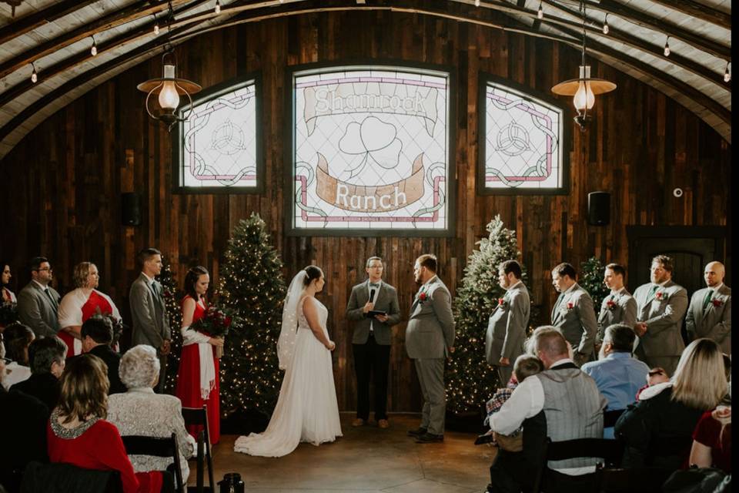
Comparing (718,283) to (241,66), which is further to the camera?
(241,66)

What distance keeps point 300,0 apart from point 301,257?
9.87 feet

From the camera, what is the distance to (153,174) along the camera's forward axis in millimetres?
9523

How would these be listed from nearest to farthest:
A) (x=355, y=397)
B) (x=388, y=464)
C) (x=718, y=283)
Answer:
(x=388, y=464) → (x=718, y=283) → (x=355, y=397)

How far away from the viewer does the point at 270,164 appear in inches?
374

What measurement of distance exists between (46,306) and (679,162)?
24.4 feet

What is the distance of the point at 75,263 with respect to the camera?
9492 millimetres

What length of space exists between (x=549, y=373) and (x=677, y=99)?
6.47 metres

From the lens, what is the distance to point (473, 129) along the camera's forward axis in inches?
374

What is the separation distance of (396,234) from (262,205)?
1.69 m

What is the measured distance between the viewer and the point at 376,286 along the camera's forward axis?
27.9 ft

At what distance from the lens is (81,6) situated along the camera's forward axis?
22.3ft

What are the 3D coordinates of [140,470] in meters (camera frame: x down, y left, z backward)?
(1.21, 1.23, -4.15)

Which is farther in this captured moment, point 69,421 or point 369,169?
point 369,169

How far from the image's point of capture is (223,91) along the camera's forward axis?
9539mm

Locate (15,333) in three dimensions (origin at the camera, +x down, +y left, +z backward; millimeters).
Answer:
(584, 2385, -5191)

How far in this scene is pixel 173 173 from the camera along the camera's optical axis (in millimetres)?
9500

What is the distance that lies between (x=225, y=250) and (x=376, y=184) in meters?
2.03

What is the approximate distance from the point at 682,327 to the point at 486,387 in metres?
2.65

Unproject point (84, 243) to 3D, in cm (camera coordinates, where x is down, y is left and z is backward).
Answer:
(-4, 352, -950)

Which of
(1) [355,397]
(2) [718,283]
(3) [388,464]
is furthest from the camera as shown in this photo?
(1) [355,397]

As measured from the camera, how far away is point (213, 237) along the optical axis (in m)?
9.48

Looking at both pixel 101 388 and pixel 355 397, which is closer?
pixel 101 388
